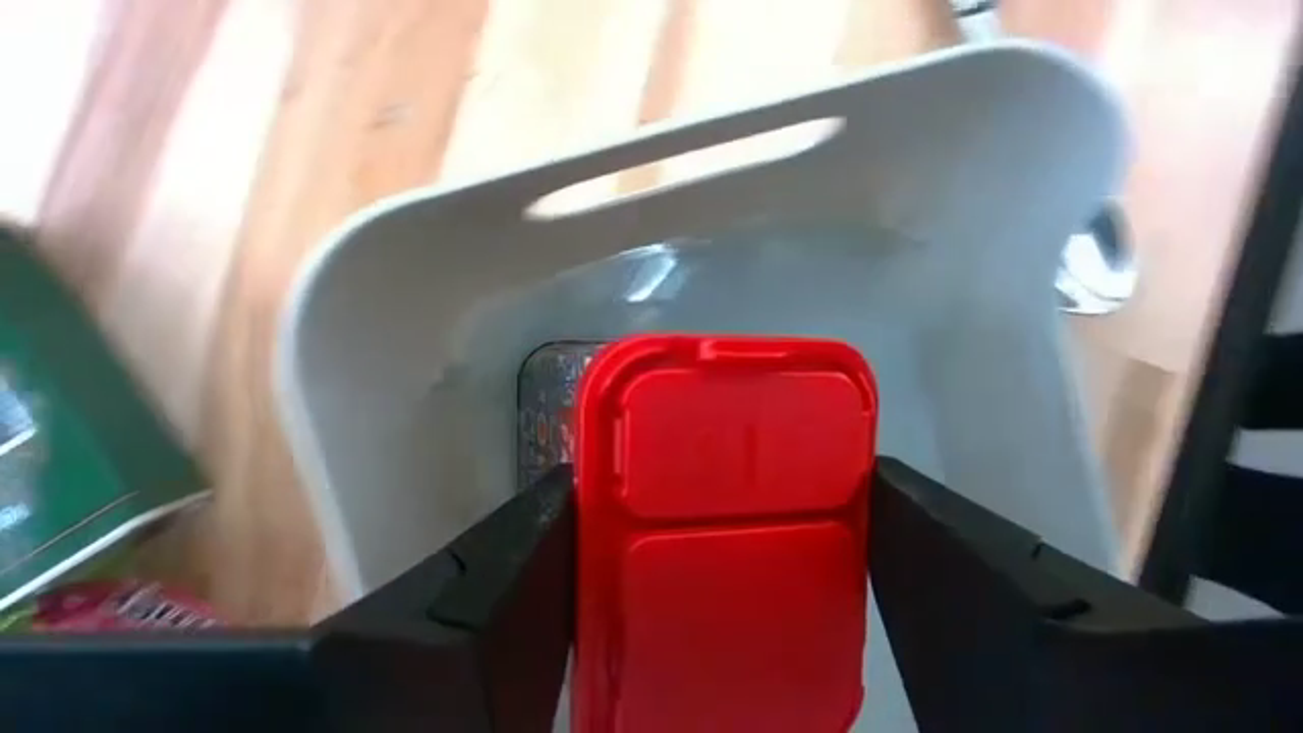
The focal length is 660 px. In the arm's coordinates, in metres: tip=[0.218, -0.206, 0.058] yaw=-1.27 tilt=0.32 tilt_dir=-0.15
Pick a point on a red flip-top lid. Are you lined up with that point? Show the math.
Red flip-top lid: at (725, 420)
Going straight down, the gripper lands at: (717, 487)
Error right in the image ≈ -0.003 m
Error up in the image ≈ 0.014 m
Image right, in the arm's axes = (cos(yaw), sin(yaw)) = (cos(-1.27), sin(-1.27)) = (0.296, -0.955)
Image up, in the arm's axes = (-sin(yaw), cos(yaw)) = (0.955, 0.296)
Move = error right * image right + error up * image up = -0.003 * (0.296, -0.955) + 0.014 * (0.955, 0.296) = (0.012, 0.007) m
Goal = tip + move = (0.218, -0.206) + (0.012, 0.007) = (0.230, -0.199) m
Distance to move = sqrt(0.012^2 + 0.007^2) = 0.014 m
Lined up (within 0.02 m)? 0.014 < 0.02, so yes
